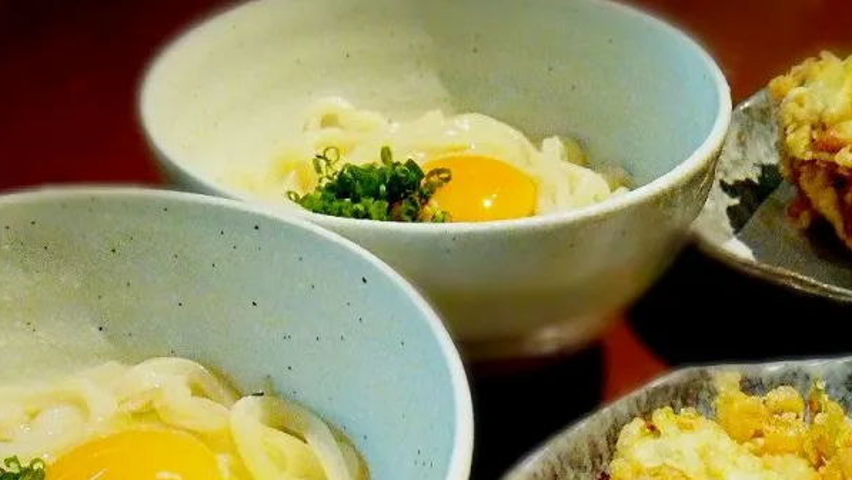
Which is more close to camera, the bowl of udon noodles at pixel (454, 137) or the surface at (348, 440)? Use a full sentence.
Measured from the camera, the closer of the bowl of udon noodles at pixel (454, 137) and the surface at (348, 440) is the surface at (348, 440).
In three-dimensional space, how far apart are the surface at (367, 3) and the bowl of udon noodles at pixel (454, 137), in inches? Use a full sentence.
The distance from the surface at (367, 3) to the bowl of udon noodles at pixel (454, 137) is 2.1 in.
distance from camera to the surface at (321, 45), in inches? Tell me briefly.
The surface at (321, 45) is at a depth of 19.2 in.
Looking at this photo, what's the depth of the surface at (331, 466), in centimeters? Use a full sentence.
The camera is separated from the surface at (331, 466) by 36.9 cm.
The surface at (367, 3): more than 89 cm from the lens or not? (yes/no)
no
